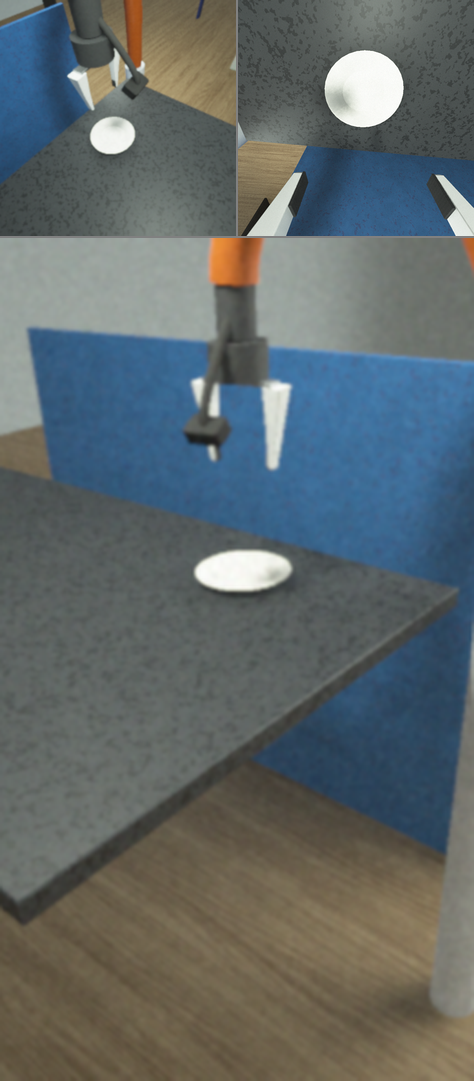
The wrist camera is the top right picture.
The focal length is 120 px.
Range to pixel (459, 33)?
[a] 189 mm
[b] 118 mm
[a]
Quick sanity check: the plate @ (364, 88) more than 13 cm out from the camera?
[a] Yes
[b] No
[a]
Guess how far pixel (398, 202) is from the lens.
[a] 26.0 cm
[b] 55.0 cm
[b]
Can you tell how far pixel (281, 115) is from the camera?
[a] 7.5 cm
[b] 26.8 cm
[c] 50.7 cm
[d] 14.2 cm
[b]
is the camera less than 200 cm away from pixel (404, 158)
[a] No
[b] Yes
[b]
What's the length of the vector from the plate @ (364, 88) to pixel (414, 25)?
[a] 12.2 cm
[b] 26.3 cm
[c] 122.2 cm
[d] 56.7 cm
[a]
